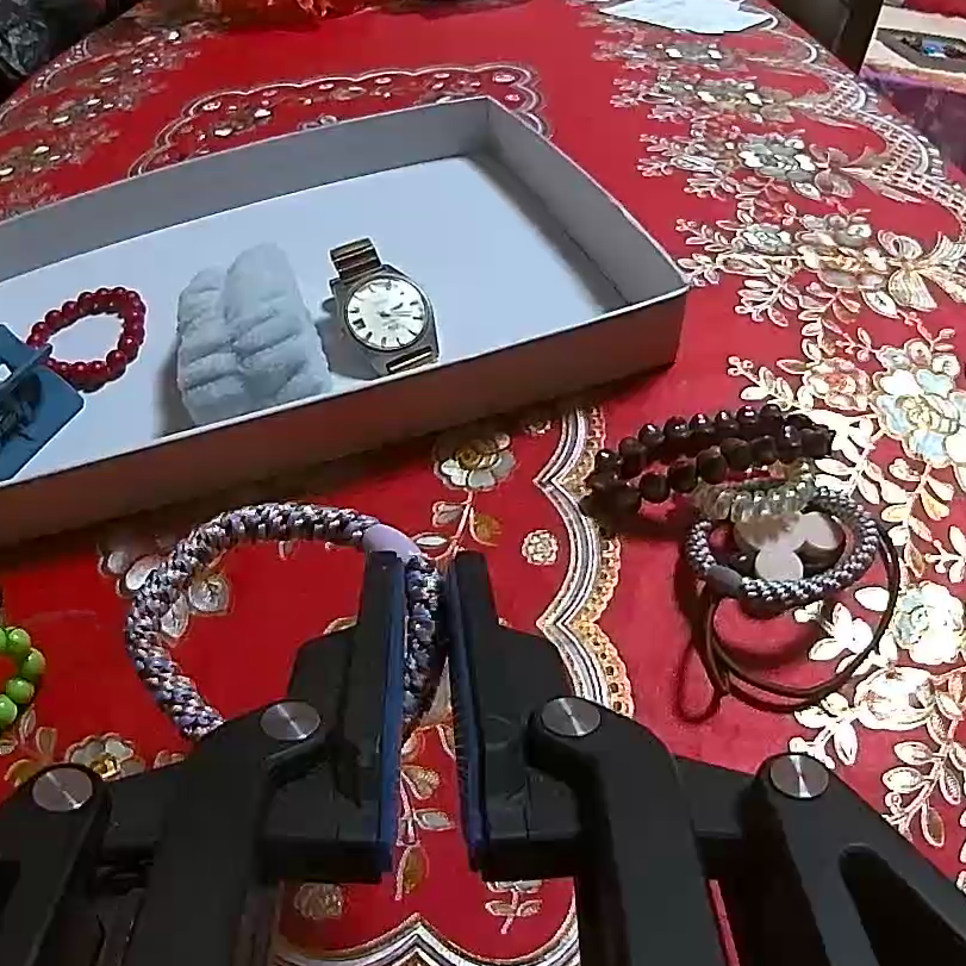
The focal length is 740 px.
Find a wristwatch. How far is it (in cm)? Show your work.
Position in the image: (385, 313)
Edges: (336, 317), (424, 293)
Size in the image = √((424 - 336)² + (317 - 293)²) = 91 px
Actual size ≈ 3.6 cm
Depth = focal length × actual size / size in the image = 740 × 3.6 / 91 = 29.3 cm
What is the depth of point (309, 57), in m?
0.609
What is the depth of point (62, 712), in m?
0.190
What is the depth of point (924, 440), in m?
0.224
